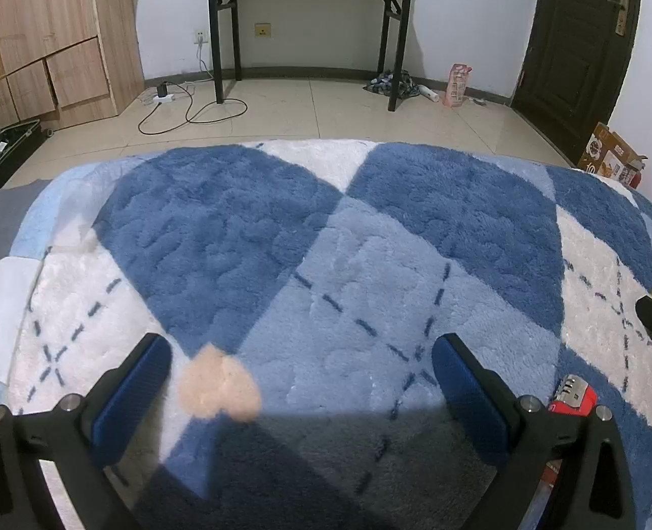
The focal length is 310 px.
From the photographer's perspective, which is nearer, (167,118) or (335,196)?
(335,196)

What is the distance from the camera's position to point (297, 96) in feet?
4.50

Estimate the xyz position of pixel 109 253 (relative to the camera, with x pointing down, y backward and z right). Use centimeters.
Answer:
(-0.4, -11.8, -10.0)

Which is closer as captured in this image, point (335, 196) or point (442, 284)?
point (442, 284)

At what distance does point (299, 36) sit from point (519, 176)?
68.78 inches

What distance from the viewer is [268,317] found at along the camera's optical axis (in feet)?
0.37

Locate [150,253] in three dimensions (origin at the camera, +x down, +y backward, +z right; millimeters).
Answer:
(-4, -121, -77)

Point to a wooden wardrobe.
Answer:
[41, 17]

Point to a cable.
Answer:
(186, 117)

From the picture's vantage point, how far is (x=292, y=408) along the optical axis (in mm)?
94

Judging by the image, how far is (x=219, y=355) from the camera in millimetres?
101

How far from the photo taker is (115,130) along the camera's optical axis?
3.587 ft

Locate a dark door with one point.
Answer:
[576,17]

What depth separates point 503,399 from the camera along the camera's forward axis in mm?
70

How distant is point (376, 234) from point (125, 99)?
69.63 inches

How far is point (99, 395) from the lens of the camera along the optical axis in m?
0.06

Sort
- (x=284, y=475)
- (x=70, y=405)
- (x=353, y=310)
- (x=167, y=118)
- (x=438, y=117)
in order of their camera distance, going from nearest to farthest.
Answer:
1. (x=70, y=405)
2. (x=284, y=475)
3. (x=353, y=310)
4. (x=167, y=118)
5. (x=438, y=117)

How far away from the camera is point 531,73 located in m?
1.46

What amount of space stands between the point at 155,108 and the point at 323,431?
5.445 ft

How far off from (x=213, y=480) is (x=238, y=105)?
149.0 centimetres
